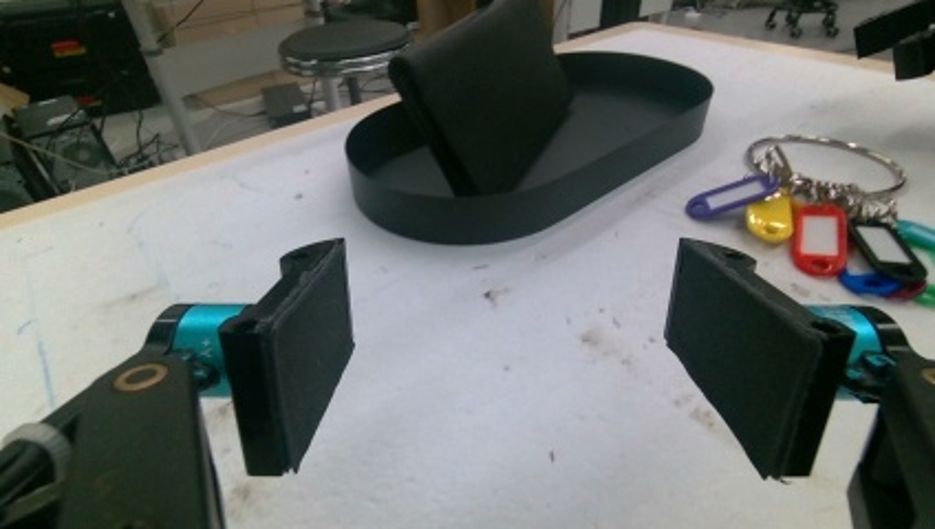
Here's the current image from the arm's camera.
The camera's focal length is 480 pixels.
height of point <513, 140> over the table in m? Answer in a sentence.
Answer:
Its height is 0.024 m.
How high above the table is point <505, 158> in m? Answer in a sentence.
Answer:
It's 0.020 m up.
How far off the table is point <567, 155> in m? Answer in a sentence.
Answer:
It's 0.000 m up.
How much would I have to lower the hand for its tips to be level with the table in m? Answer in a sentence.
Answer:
I'd estimate 0.076 m.
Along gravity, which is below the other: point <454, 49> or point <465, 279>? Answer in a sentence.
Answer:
Point <465, 279> is lower.
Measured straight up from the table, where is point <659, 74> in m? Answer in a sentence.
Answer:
Its height is 0.022 m.
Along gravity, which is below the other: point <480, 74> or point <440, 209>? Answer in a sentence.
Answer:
It's point <440, 209>.
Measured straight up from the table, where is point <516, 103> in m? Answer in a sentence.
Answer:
It's 0.039 m up.
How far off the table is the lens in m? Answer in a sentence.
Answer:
It's 0.151 m up.
